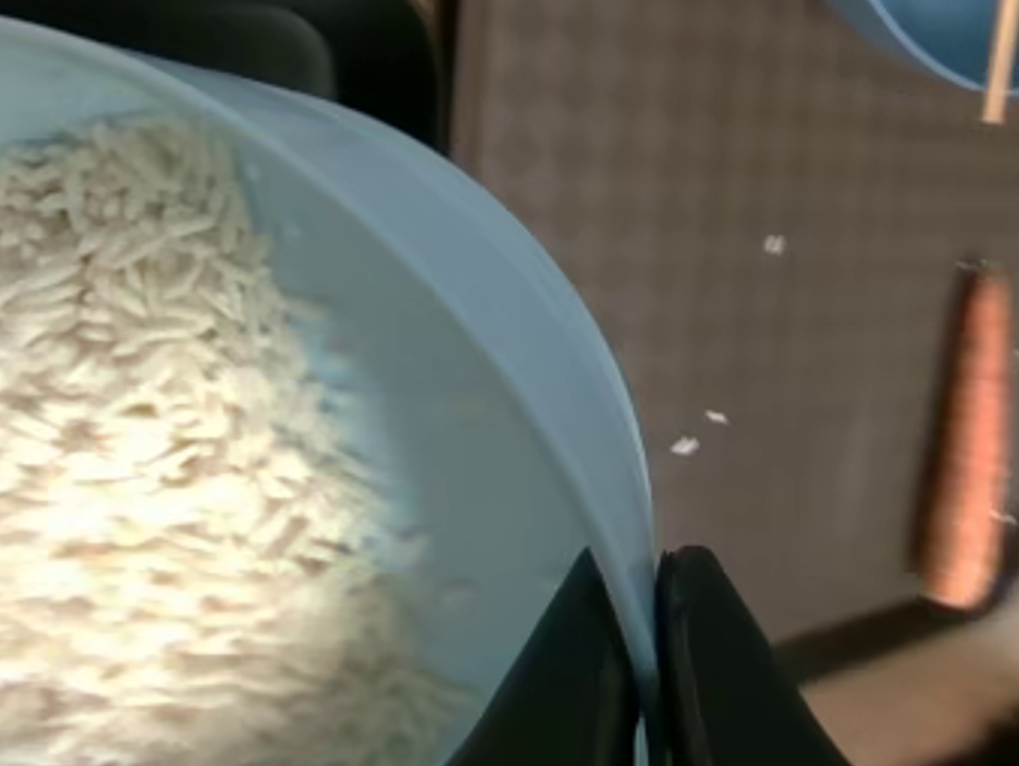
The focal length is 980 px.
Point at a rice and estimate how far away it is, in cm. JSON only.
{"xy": [61, 502], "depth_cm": 12.3}
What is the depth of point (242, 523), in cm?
12.6
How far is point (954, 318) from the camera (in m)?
0.39
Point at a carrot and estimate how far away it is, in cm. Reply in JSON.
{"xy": [960, 568], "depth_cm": 37.6}
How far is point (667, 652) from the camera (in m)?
0.07
